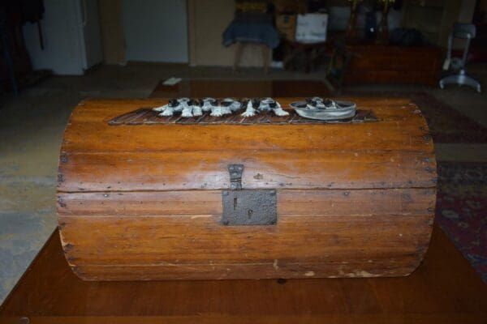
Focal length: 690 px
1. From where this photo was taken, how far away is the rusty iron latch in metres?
Close to 1.60 m.
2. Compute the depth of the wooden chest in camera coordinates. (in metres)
The wooden chest sits about 1.61 m away.
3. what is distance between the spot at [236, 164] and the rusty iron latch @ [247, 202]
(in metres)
Close to 0.10 m.
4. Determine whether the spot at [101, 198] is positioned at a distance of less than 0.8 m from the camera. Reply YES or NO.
NO.
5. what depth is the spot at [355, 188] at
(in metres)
1.61 m or so.
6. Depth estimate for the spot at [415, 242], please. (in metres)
Roughly 1.64 m.
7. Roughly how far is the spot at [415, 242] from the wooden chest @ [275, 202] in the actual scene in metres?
Around 0.35 m, point to point.
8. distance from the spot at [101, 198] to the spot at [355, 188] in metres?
The distance is about 0.59 m.
